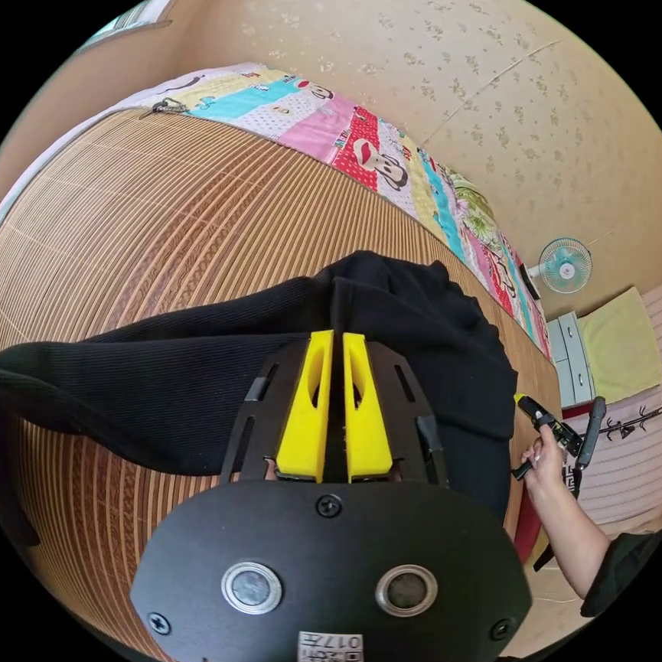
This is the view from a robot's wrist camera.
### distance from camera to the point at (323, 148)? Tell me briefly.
Roughly 37.5 cm from the viewpoint.

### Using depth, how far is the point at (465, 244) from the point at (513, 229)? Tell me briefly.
Somewhere around 95.8 cm.

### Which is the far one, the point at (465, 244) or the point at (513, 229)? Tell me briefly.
The point at (513, 229) is further away.

